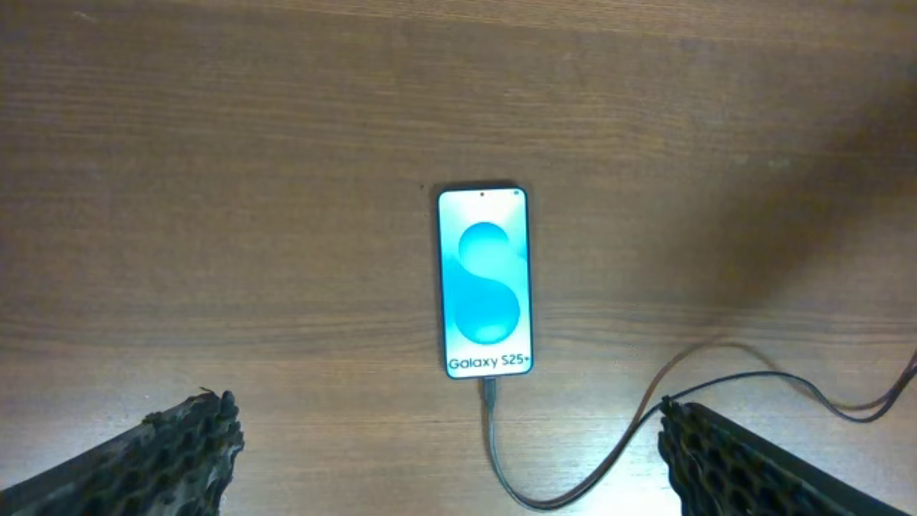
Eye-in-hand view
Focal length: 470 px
- Is the gripper to the left of the phone seen at (482, 214) in the image? Reply YES or NO.
- YES.
- distance camera the phone seen at (482, 214)
(Unit: inches)
- The depth is 15.2 inches.
